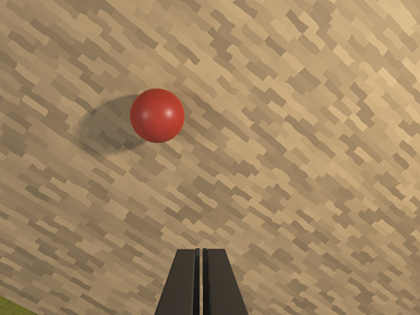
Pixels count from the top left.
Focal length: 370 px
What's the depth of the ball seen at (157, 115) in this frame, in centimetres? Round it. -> 35
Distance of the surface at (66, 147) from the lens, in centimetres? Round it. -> 42
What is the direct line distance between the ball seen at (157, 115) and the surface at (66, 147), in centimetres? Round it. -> 13
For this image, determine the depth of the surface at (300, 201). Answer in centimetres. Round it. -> 46
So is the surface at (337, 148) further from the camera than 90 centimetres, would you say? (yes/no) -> No.
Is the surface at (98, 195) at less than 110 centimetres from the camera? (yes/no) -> Yes.
